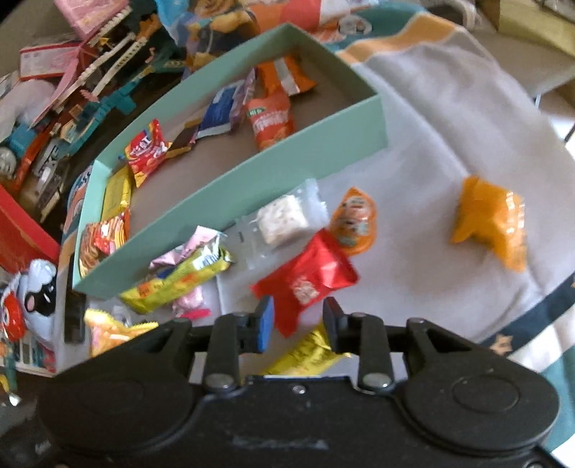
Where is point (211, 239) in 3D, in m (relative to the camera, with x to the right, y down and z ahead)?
(-0.072, 0.001, 0.217)

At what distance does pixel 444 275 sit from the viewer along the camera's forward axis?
16.6cm

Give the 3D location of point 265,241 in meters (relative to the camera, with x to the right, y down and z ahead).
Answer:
(-0.027, 0.003, 0.225)

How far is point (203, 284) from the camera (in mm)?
235

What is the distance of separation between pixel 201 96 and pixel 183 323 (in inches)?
14.46

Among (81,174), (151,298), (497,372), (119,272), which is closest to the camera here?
(497,372)

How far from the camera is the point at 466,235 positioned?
0.160m

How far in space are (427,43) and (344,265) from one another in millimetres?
320

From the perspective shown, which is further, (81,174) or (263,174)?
(81,174)

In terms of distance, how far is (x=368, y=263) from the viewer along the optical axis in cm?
19.0

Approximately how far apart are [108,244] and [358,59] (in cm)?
38.2

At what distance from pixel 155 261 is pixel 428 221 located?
238 millimetres

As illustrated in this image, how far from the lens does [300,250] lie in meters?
0.211

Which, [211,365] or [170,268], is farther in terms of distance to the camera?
[170,268]

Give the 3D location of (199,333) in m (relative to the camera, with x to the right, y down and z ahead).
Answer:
(-0.035, 0.034, 0.086)

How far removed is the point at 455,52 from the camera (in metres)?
0.230

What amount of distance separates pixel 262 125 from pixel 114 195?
9.89 inches

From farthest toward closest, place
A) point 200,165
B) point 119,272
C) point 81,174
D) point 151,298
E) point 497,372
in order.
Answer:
point 81,174 → point 200,165 → point 119,272 → point 151,298 → point 497,372

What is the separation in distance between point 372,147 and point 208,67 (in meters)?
0.268

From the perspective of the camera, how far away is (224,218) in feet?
0.774

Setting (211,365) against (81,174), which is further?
(81,174)

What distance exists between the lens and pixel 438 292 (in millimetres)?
163

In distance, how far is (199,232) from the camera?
0.709 feet
